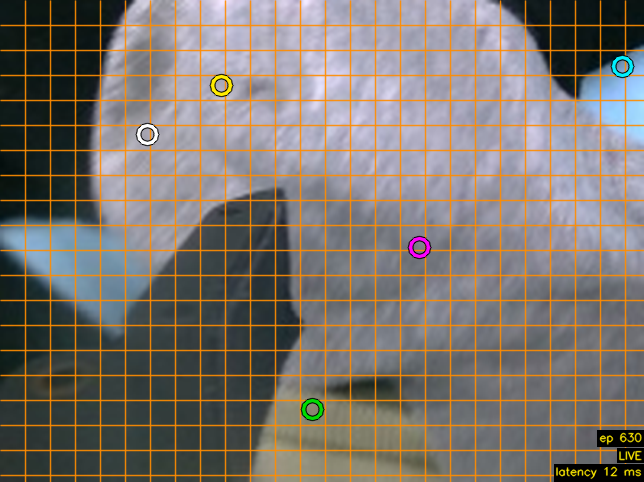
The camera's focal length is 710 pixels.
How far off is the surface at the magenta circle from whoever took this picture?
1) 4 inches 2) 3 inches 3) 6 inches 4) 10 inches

1)

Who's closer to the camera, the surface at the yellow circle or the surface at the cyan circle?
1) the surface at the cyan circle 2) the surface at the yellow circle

2)

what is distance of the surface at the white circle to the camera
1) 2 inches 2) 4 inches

2)

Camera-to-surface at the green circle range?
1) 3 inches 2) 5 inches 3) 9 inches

2)

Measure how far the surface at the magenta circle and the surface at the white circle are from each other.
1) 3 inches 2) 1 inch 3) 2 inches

3)

